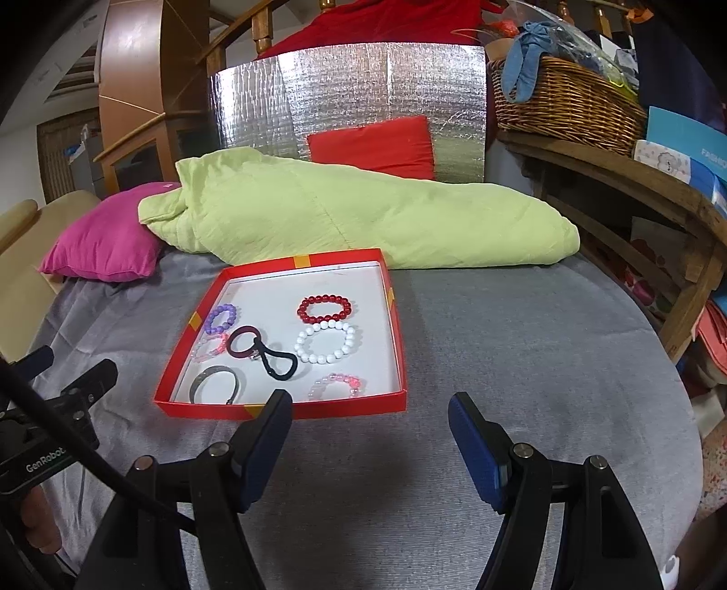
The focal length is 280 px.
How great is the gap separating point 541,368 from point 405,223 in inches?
11.17

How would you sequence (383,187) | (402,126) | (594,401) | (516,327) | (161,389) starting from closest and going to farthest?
(594,401), (161,389), (516,327), (383,187), (402,126)

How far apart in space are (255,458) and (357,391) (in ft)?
0.60

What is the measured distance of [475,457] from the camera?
0.08 m

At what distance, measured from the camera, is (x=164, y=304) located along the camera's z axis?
419 mm

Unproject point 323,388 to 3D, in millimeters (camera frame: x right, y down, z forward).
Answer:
(-43, 66, 259)

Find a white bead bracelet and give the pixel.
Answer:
(325, 344)

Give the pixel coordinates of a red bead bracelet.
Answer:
(324, 309)

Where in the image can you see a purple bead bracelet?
(221,317)

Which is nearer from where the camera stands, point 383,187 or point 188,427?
point 188,427

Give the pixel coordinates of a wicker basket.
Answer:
(564, 105)

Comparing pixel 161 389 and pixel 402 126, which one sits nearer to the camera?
pixel 161 389

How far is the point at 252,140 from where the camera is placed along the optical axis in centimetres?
81.4

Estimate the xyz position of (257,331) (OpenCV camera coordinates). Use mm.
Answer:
(-134, 15, 321)

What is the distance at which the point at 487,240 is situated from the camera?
0.40 metres

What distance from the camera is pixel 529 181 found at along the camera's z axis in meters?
0.85

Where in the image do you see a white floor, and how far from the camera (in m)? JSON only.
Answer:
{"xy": [374, 326], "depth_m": 0.321}

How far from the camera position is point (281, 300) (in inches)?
14.81

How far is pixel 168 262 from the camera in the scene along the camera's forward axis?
1.635 ft

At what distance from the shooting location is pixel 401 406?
23.3 centimetres

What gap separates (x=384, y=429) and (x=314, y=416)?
62 mm

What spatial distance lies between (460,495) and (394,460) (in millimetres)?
60
